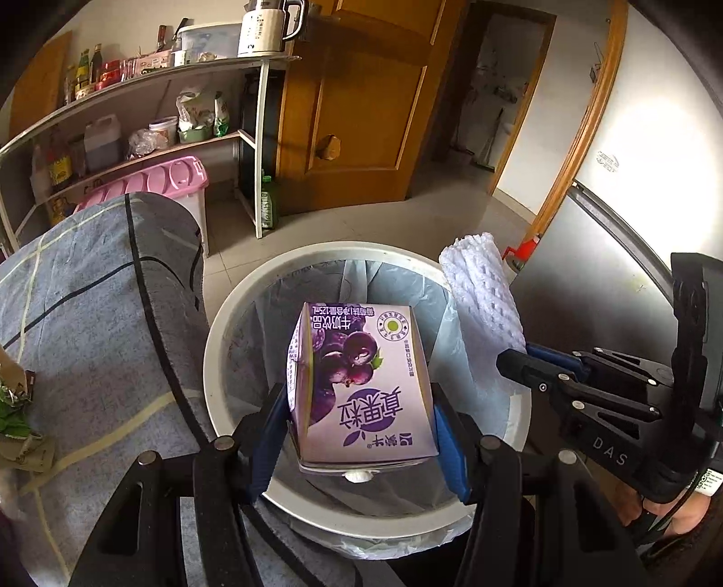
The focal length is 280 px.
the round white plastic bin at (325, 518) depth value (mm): 109
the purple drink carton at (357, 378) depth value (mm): 104
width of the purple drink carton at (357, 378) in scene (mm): 55
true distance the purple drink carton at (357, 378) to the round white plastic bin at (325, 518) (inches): 3.0
